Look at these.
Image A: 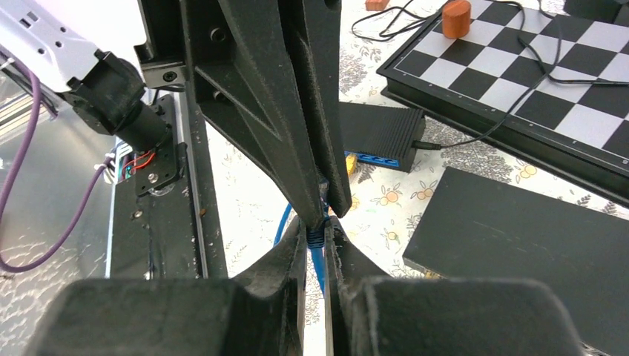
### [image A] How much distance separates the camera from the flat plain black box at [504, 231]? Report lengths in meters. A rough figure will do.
0.26 meters, roughly.

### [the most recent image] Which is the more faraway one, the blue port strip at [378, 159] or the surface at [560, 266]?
The blue port strip at [378, 159] is deeper.

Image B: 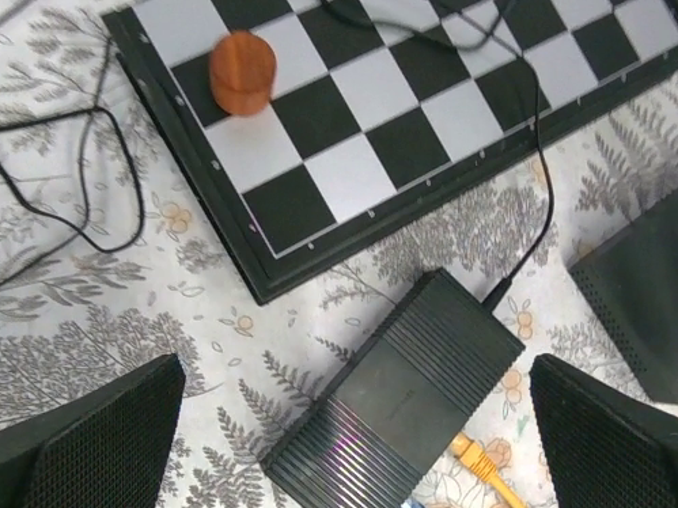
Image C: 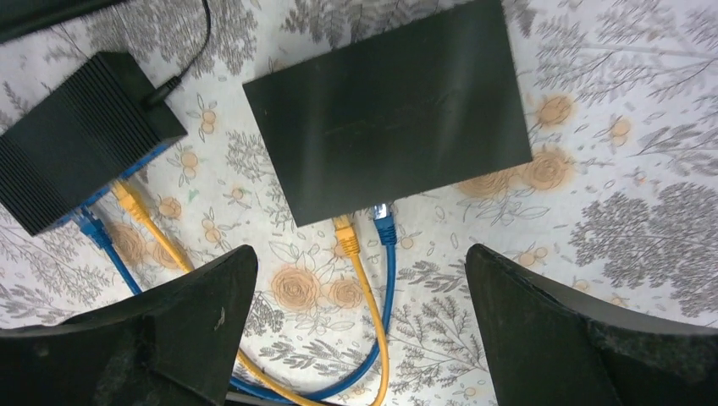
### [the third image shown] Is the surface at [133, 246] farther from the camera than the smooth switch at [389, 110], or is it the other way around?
It's the surface at [133, 246].

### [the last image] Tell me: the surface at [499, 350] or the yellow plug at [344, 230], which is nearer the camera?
The surface at [499, 350] is nearer.

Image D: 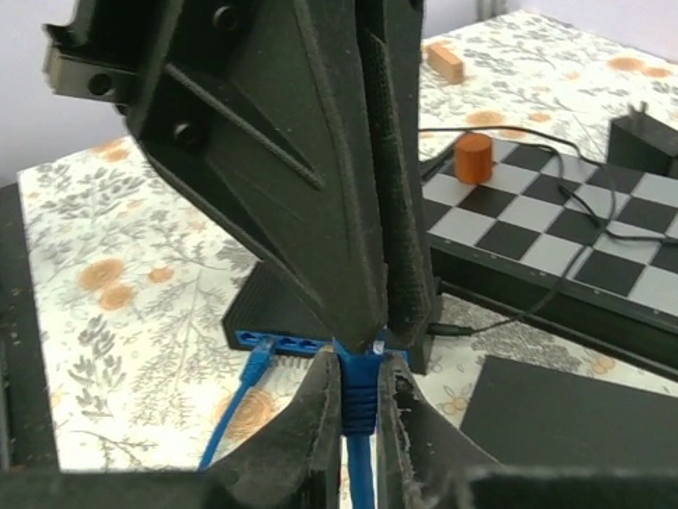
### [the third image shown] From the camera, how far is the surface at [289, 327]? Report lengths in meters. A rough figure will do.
I'd estimate 0.31 meters.

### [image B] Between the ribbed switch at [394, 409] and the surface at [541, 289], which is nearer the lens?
The ribbed switch at [394, 409], by the look of it.

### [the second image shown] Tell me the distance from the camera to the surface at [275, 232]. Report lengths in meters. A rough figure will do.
Roughly 0.29 meters from the viewpoint.

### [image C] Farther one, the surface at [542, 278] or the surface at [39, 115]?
I'd go with the surface at [39, 115].

